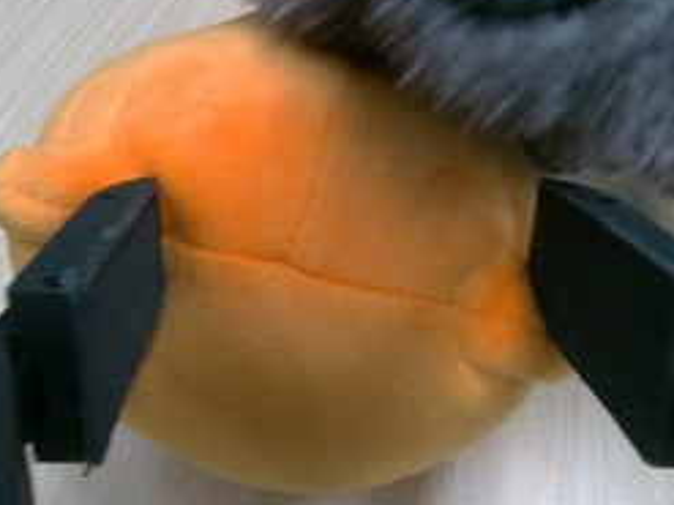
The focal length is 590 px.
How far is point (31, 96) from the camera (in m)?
0.286
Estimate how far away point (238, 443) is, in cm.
9.8
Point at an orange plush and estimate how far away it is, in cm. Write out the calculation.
Pixel: (353, 348)
Edges: (151, 45), (444, 456)
Apparent size = sqrt((444 - 151)^2 + (456 - 45)^2) = 505 px
Real size ≈ 8.4 cm
Depth = focal length * real size / apparent size = 590 * 8.4 / 505 = 9.8 cm
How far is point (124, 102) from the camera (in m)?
0.098
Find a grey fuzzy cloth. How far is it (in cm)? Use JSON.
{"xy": [585, 45], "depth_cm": 8.2}
